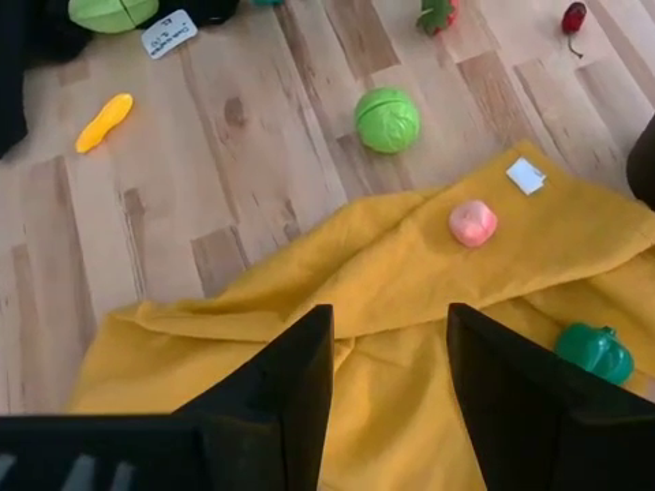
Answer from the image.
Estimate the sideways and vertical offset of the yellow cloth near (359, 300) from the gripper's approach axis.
0.7 cm left; 9.0 cm down
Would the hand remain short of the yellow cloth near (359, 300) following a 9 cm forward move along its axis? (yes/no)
yes
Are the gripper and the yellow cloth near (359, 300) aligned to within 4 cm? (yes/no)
no
